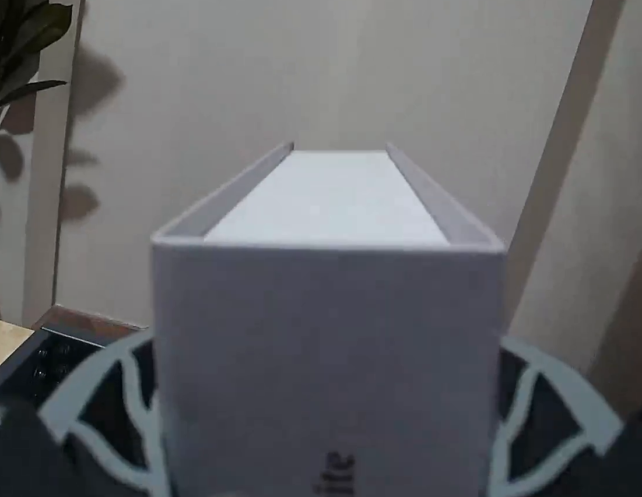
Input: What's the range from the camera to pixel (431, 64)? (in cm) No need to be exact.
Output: 129
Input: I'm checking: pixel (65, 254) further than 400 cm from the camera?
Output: no
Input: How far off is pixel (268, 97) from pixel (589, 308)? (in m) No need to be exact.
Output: 1.15
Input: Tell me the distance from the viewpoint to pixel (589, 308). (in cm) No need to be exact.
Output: 172
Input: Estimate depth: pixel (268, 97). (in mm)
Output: 1542
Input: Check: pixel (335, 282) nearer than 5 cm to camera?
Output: no
